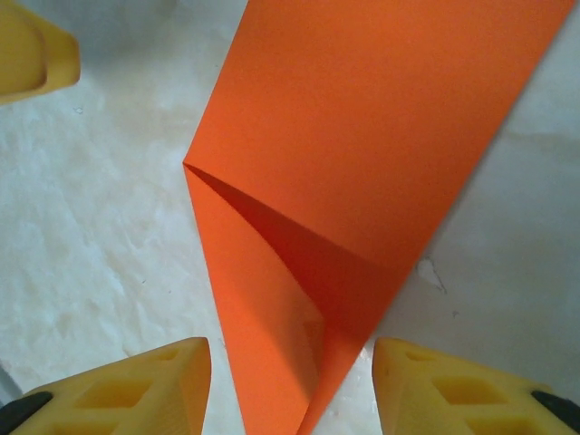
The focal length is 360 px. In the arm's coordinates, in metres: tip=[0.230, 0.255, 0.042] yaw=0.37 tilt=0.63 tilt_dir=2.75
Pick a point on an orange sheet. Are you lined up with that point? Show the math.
Orange sheet: at (353, 115)
Where the gripper would land if lowered vertically: (334, 323)
Error right in the image ~ 0.007 m
Error up in the image ~ 0.069 m
Image right, in the arm's axes = (cos(yaw), sin(yaw)) = (cos(0.37), sin(0.37)) = (0.932, 0.362)
Image up, in the arm's axes = (-sin(yaw), cos(yaw)) = (-0.362, 0.932)
Move = error right * image right + error up * image up = 0.007 * (0.932, 0.362) + 0.069 * (-0.362, 0.932) = (-0.018, 0.067) m
New position = tip + move = (0.230, 0.255) + (-0.018, 0.067) = (0.212, 0.322) m
Length of the move = sqrt((-0.018)**2 + 0.067**2) = 0.069 m
Lined up (within 0.02 m)? 0.069 >= 0.02, so no
